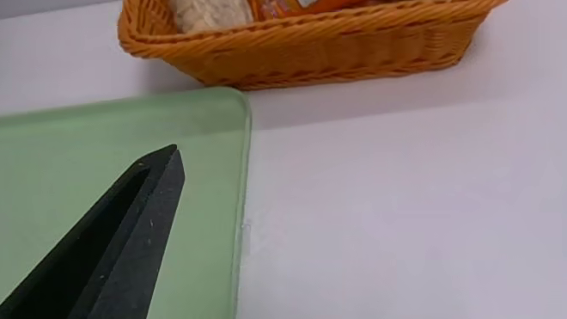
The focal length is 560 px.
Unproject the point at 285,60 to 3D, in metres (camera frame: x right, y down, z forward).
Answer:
(0.003, -0.077, 0.449)

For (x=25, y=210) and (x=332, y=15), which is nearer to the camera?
(x=332, y=15)

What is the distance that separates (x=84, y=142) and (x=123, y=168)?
0.05 metres

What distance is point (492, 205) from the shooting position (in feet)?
1.22

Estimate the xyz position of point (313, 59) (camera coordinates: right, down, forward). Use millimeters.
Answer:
(25, -79, 450)

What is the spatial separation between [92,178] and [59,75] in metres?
0.15

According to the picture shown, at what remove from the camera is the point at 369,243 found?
0.37 m

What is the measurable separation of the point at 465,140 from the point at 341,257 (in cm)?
13.4

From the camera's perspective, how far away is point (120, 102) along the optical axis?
1.652 feet

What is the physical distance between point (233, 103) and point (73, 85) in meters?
0.17

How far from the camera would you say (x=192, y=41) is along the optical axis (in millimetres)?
410

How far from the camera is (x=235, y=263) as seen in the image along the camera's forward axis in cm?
38.2

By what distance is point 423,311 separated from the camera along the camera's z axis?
33.2 centimetres

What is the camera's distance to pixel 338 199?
402 millimetres

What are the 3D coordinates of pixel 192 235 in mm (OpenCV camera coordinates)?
(-63, 54, 406)

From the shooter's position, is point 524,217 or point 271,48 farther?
point 271,48

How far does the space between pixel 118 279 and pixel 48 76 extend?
1.700ft

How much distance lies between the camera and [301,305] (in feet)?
1.16

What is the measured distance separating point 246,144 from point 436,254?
0.576ft

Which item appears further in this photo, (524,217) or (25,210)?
(25,210)

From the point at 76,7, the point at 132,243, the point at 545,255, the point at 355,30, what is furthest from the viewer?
the point at 76,7

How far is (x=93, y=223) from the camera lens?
0.10m

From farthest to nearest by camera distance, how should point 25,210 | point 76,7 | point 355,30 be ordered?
point 76,7, point 25,210, point 355,30
